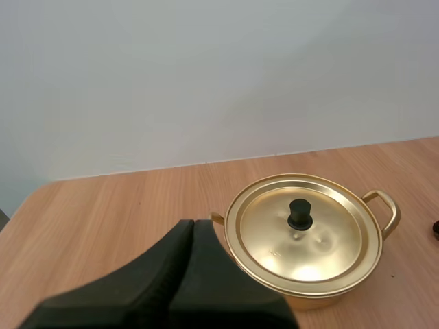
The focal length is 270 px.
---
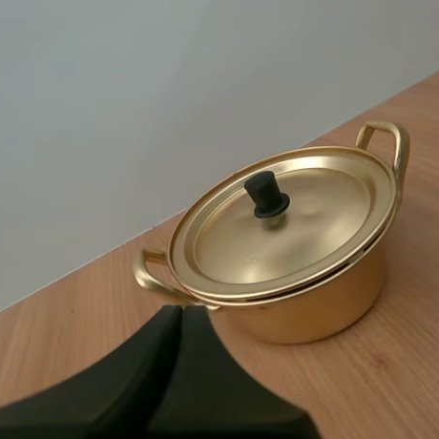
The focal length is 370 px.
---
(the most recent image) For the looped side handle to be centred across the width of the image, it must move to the left.
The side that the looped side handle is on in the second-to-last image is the right.
